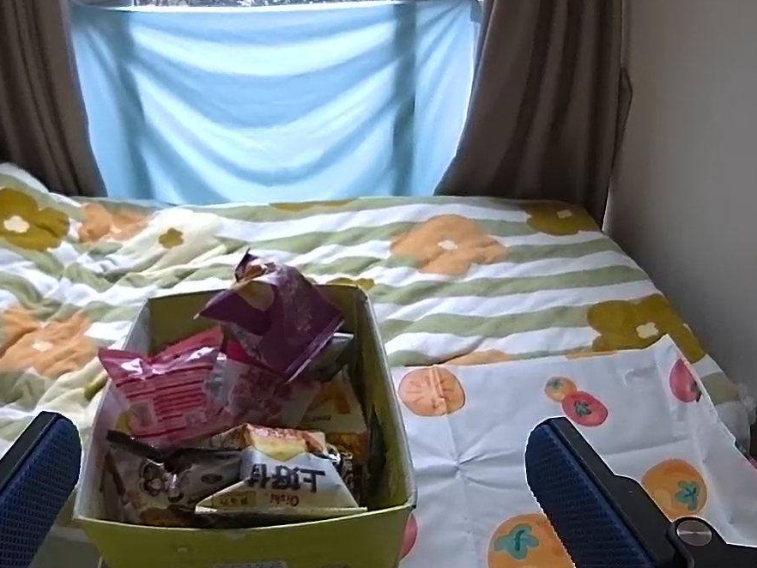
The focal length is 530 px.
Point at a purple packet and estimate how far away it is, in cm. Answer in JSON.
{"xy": [274, 311], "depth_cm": 49.4}
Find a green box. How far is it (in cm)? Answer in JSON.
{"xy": [360, 546], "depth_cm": 34.8}
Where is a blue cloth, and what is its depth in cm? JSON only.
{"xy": [327, 101], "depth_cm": 160.5}
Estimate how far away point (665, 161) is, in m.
1.147
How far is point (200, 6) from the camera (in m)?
1.542
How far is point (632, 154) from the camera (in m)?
1.309
